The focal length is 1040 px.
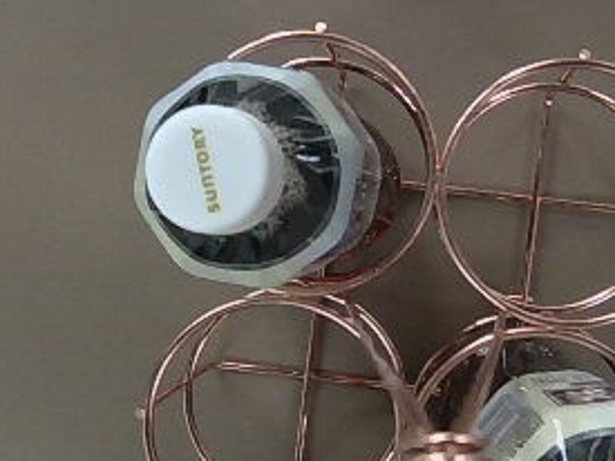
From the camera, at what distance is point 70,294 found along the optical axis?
1.514ft

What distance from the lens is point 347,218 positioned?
270mm

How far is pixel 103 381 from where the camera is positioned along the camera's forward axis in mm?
460

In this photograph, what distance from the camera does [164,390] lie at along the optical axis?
17.94 inches

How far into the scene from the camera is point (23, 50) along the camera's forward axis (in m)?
0.463

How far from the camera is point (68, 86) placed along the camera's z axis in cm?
46.1

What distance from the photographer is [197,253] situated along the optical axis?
0.268 meters

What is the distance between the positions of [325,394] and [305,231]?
0.200m

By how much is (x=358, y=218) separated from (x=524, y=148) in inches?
6.72

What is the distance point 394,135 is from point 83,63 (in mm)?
140

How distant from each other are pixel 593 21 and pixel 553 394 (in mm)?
204

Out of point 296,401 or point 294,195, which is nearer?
point 294,195

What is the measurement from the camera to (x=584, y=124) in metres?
0.439

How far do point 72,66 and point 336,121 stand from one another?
0.228 metres

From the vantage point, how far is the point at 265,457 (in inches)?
17.83

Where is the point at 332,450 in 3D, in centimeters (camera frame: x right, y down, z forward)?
(1.1, 9.5, 45.0)

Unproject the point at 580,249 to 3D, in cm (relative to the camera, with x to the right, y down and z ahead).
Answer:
(11.6, 0.8, 43.9)

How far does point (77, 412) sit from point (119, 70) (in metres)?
0.151

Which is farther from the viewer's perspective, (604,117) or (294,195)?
(604,117)

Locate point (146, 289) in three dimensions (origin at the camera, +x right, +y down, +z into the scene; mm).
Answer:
(-70, 26, 458)

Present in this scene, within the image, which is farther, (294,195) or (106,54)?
(106,54)
